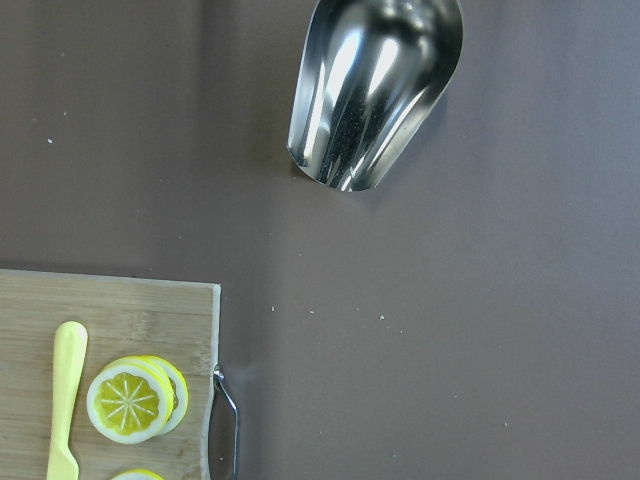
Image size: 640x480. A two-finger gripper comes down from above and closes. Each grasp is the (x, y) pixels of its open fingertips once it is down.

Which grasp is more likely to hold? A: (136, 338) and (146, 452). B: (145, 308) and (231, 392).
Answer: A

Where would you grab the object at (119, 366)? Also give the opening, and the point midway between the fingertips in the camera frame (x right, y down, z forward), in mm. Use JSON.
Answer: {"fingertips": [[98, 354], [181, 439]], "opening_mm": 86, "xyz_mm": [-131, 114, 334]}

